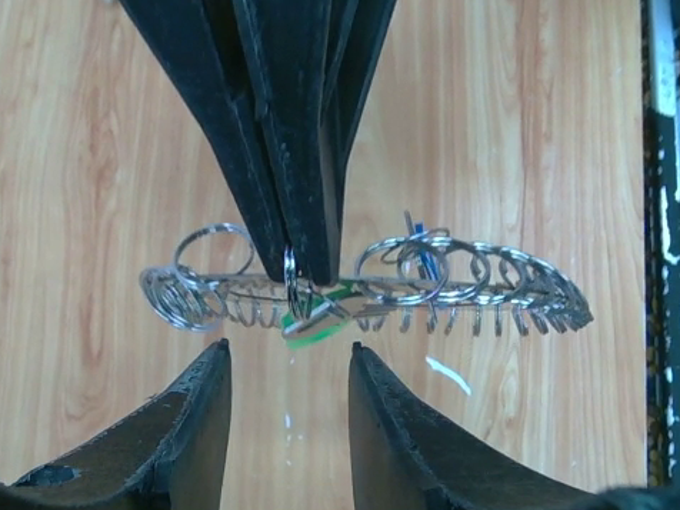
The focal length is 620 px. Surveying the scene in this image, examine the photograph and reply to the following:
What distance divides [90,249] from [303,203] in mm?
365

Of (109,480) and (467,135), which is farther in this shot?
(467,135)

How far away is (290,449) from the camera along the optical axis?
39.2 cm

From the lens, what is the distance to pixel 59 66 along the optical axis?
18.71 inches

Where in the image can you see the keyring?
(479, 296)

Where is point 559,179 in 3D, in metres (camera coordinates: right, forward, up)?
(0.133, 0.391, 0.046)

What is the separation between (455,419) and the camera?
0.378 meters

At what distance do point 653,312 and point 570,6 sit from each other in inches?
7.78

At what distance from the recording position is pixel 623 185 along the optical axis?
1.258ft

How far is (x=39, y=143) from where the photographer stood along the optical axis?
0.467 meters

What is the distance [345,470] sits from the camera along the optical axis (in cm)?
38.4

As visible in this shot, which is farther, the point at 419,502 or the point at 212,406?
the point at 212,406

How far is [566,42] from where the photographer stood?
15.92 inches

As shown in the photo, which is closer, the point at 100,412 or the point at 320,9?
the point at 320,9

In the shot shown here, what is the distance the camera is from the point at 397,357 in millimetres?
390

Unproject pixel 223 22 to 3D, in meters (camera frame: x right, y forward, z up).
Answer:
(-0.020, 0.106, 0.040)

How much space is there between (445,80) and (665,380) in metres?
0.226

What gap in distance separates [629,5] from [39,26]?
16.88 inches
